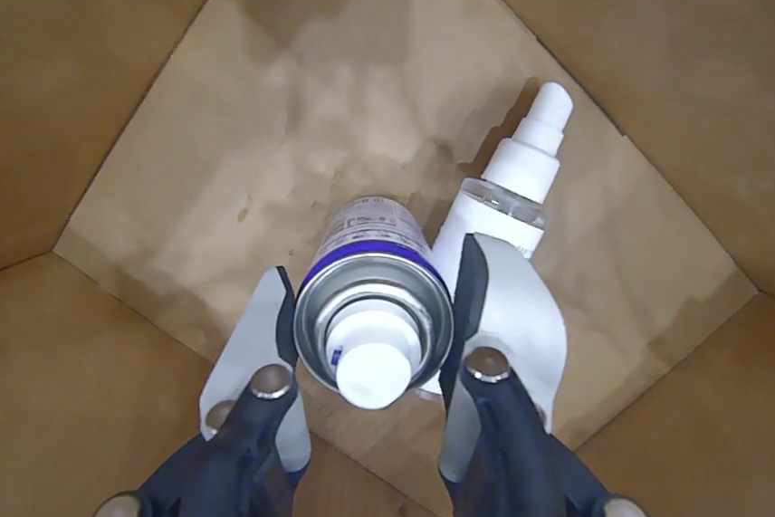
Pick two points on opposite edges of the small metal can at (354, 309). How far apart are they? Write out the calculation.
True size ≈ 3.7 cm
Edges: (295, 335), (437, 273)
Size in the image = √((437 - 295)² + (335 - 273)²) = 155 px
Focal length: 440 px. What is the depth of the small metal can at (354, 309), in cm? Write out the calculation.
Depth = focal length × true size / size in the image = 440 × 3.7 / 155 = 10.5 cm
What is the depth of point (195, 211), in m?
0.215
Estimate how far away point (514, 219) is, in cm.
17.5
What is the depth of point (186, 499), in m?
0.067
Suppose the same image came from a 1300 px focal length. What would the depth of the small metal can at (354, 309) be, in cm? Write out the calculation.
Depth = focal length × true size / size in the image = 1300 × 3.7 / 155 = 31.0 cm
